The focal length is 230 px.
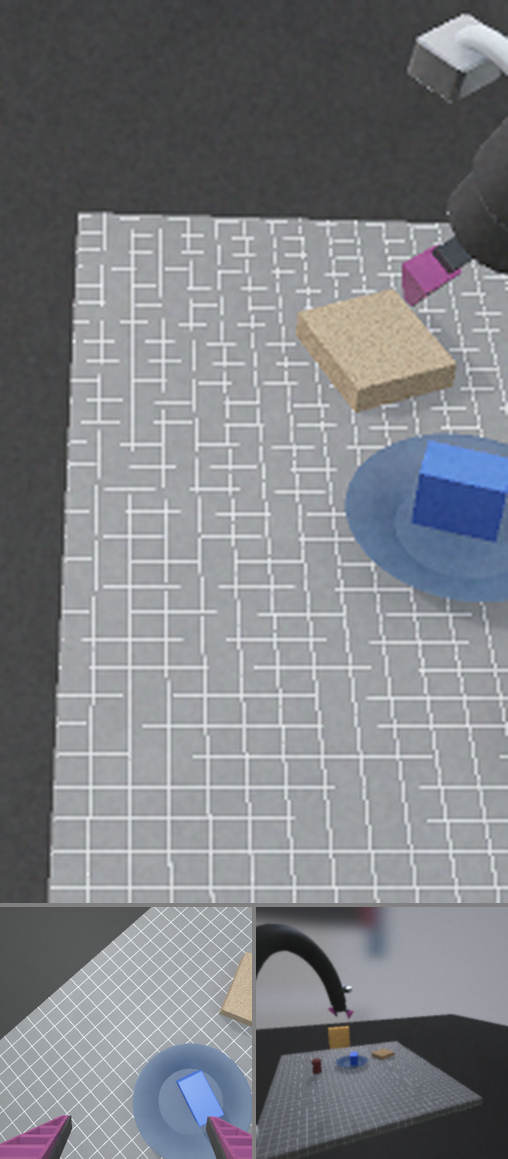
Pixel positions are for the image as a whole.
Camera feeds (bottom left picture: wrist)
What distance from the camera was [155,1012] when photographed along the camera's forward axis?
36.1 cm

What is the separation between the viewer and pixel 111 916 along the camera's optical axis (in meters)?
1.186

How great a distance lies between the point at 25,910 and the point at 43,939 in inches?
7.92

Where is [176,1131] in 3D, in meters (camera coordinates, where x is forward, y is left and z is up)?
(0.324, -0.073, -0.141)

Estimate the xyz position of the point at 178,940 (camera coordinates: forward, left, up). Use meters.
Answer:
(0.375, -0.088, 0.152)

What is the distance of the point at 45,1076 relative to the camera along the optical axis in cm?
37.3

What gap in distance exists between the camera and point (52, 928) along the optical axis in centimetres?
122.6

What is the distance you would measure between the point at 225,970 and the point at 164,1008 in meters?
0.116

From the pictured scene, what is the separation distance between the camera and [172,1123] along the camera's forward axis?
32.7 cm

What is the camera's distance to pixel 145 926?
38.8 centimetres

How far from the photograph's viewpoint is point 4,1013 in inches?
46.77

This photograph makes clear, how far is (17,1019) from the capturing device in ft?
3.844

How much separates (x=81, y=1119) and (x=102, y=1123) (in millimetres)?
32
